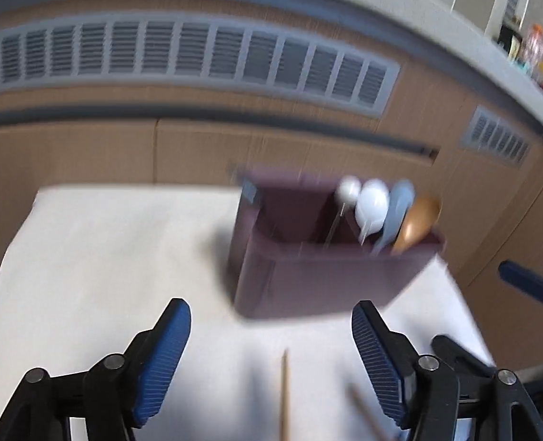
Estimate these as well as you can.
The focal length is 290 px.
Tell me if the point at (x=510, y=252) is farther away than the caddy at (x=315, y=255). Yes.
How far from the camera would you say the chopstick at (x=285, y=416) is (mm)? Its depth is about 194 millimeters.
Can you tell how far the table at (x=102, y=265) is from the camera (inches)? About 10.0 inches.
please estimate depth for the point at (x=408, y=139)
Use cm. 40.7 centimeters or so.
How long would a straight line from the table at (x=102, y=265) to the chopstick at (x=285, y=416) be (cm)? About 22.0 centimeters apart.
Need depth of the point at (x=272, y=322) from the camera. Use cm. Maybe 25.9 centimeters.
